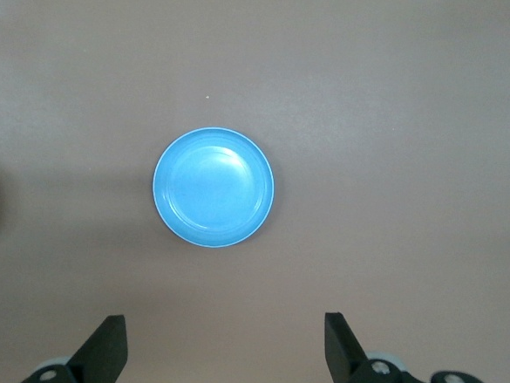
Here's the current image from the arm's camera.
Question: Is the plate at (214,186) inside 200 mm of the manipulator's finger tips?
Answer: no

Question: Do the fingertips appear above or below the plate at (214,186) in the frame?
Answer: below

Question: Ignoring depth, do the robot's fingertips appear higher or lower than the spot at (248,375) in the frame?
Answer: higher

